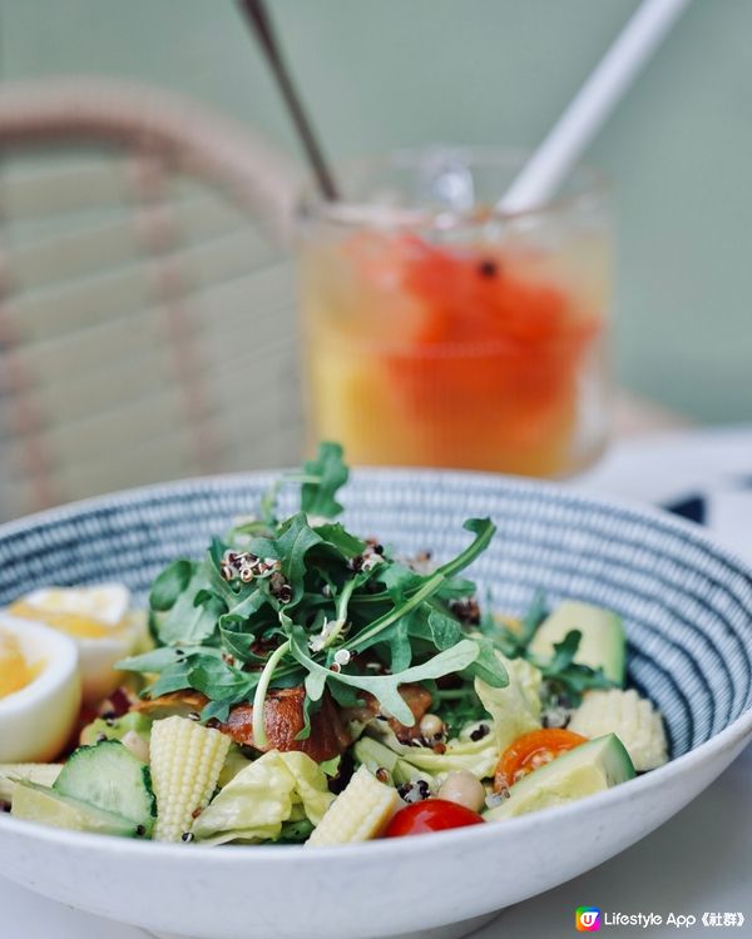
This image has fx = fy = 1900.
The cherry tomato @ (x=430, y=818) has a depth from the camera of 436 mm.
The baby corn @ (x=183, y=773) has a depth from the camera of 450 mm.
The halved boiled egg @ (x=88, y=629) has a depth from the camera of 534 mm.
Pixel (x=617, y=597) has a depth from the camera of 550 mm.
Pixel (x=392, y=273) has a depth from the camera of 647 mm.
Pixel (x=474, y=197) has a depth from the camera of 723 mm.
